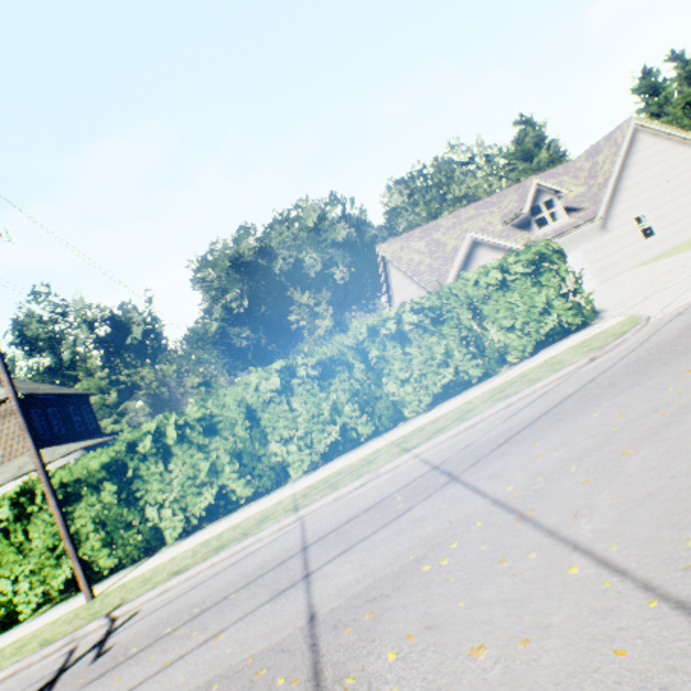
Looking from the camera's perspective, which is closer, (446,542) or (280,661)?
(280,661)

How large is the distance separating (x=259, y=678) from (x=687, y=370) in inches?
296

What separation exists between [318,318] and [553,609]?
1347 inches

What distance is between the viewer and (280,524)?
405 inches

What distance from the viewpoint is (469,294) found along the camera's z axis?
15.0m

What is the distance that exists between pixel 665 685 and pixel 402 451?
319 inches

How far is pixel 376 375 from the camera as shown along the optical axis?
1469 centimetres

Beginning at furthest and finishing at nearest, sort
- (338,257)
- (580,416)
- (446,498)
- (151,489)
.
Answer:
(338,257), (151,489), (580,416), (446,498)

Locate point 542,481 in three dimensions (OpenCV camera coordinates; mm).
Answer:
(2539, 1723, 6629)

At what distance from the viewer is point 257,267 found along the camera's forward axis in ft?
198

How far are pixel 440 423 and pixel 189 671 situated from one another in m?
7.50

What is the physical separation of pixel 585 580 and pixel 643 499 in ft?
4.18

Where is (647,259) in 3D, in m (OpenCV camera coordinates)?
(16.85, -4.93, 27.49)

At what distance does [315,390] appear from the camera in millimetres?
14015

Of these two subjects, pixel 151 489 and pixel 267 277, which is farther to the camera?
pixel 267 277

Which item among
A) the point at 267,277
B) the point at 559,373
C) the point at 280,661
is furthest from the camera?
the point at 267,277

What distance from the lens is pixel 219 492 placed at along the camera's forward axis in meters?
13.7

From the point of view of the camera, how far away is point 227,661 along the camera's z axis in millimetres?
5995

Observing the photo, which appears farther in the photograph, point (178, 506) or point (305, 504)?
point (178, 506)

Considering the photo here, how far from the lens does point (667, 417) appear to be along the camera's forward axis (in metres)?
6.69

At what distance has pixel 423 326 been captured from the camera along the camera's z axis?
578 inches

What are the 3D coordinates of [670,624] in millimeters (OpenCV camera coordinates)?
(2171, 1846, 3567)

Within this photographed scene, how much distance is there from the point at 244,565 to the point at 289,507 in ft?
6.93
